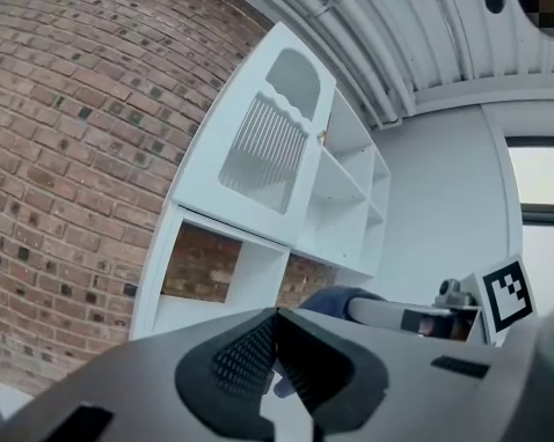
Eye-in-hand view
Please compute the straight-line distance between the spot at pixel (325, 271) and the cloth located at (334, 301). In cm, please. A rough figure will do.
96 cm
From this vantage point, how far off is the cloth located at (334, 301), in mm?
174 mm
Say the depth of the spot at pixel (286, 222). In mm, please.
412 mm
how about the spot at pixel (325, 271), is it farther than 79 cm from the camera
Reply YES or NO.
YES
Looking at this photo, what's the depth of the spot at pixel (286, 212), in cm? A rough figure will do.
41 cm
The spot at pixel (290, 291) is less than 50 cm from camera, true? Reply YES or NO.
NO
